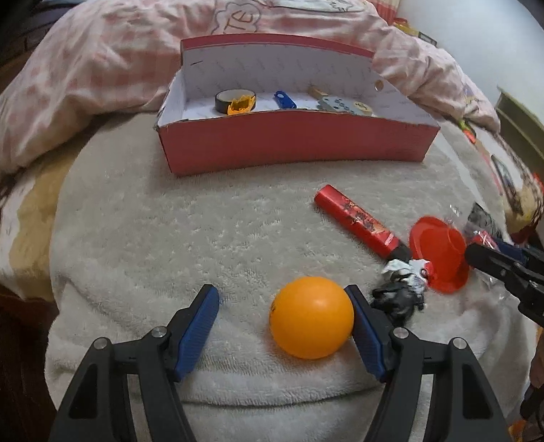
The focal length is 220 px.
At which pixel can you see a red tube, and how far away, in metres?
(357, 219), 0.142 metres

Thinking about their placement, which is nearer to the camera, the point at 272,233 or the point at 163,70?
the point at 272,233

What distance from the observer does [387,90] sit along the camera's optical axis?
0.25 meters

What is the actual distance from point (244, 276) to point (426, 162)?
251 millimetres

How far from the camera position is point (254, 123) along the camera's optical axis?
0.15 meters

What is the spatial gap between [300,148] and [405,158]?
0.429 feet

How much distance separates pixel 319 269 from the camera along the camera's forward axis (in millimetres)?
132

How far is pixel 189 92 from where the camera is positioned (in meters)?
0.24

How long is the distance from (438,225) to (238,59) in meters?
0.29

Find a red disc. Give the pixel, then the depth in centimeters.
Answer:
(440,255), 12.9 centimeters

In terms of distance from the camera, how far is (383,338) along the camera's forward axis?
0.07 m

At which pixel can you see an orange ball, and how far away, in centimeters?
(312, 317), 8.2 centimeters

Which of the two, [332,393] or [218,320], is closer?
[332,393]

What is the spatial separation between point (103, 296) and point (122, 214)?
0.215 ft

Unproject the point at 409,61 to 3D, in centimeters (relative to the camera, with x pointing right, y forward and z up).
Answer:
(24.3, 26.0, 29.2)

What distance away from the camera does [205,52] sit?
0.677ft

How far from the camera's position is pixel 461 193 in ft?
0.64

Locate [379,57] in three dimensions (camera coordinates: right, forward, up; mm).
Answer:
(175, 260, 276)

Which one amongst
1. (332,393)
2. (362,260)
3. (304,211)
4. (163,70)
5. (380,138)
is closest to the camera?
(332,393)

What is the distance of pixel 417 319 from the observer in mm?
112

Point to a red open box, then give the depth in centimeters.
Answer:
(295, 143), 16.9 centimeters
